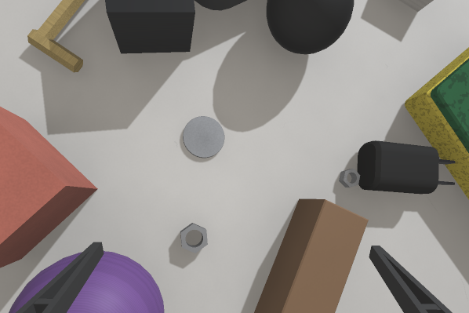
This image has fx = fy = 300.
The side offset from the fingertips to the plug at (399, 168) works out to 0.087m right.
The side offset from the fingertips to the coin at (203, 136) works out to 0.017m left.
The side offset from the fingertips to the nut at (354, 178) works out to 0.068m right.
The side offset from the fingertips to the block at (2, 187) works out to 0.077m left.
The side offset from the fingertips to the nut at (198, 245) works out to 0.019m left.
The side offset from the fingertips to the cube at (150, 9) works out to 0.035m left.
